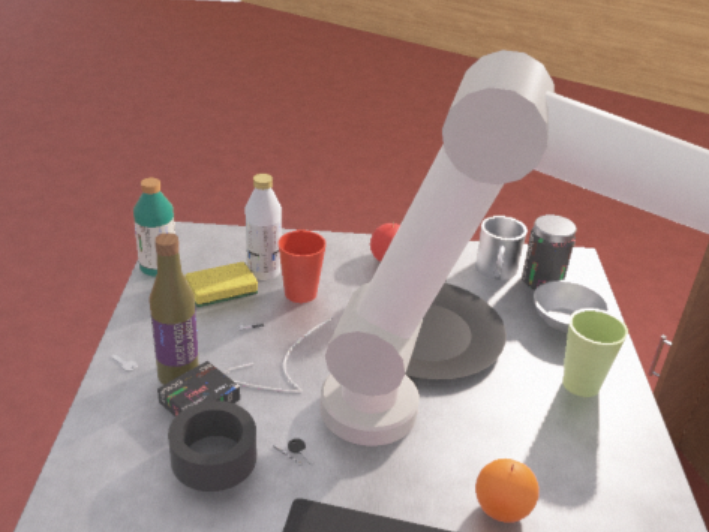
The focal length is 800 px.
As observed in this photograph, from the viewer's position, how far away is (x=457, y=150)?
0.802 metres

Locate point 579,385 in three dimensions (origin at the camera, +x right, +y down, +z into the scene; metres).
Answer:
(0.320, 0.171, 1.148)

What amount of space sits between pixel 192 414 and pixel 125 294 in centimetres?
35.4

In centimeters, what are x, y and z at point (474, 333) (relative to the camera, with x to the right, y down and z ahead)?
(18.7, 10.6, 125.5)

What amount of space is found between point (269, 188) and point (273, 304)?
189 millimetres

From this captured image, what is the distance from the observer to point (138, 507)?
950 mm

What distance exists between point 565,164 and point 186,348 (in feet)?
1.864

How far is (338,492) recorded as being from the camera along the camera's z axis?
3.242ft

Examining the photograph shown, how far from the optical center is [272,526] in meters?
0.940

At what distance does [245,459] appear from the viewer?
0.975 m

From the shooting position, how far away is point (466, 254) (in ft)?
4.766

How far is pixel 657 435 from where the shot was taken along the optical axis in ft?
3.623

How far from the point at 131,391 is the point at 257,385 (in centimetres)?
17.6

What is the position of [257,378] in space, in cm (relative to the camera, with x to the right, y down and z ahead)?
(-14.1, 16.2, 114.8)

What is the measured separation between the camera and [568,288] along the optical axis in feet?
4.358

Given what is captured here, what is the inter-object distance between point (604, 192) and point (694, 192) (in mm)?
84

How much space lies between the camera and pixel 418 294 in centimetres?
93.4
